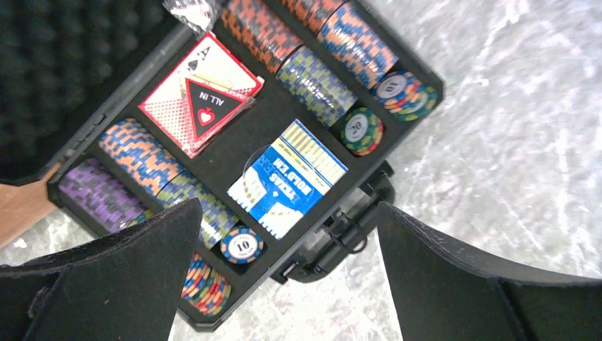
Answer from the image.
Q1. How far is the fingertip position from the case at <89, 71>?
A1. Looks like 23.0 cm.

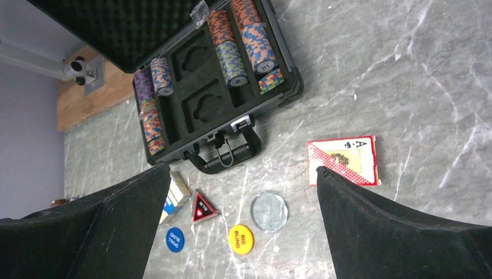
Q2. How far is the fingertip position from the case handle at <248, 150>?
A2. Looks like 27.1 cm.

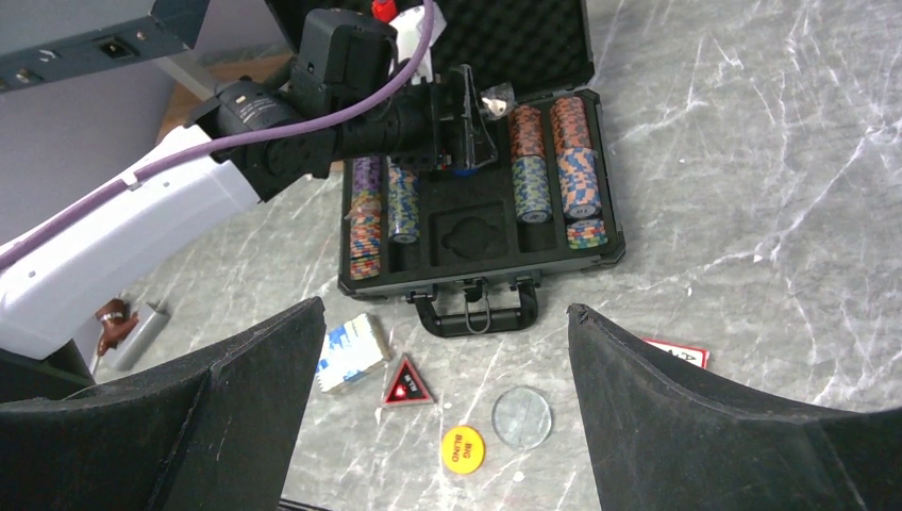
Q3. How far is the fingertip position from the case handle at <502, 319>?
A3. Looks like 37.3 cm.

